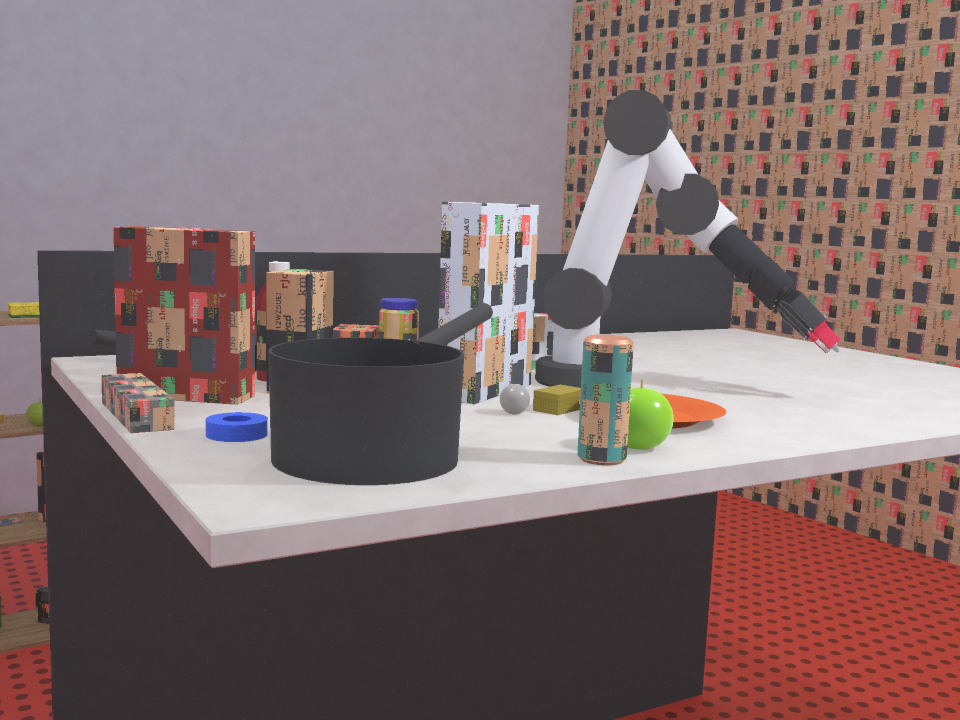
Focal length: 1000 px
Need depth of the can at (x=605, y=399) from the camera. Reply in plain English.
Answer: Somewhere near 1.05 m.
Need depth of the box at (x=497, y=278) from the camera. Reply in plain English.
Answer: Somewhere near 1.38 m.
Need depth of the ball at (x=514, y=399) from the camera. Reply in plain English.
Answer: Somewhere near 1.28 m.
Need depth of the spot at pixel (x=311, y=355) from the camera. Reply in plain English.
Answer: Somewhere near 1.10 m.
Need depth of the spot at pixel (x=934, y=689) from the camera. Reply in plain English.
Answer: Somewhere near 2.59 m.
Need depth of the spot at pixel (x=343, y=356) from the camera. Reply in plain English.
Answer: Somewhere near 1.12 m.
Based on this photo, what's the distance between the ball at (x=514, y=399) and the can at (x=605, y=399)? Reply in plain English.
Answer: It's about 0.25 m.
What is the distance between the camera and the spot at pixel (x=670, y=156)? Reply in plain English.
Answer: 1.46 m from the camera.
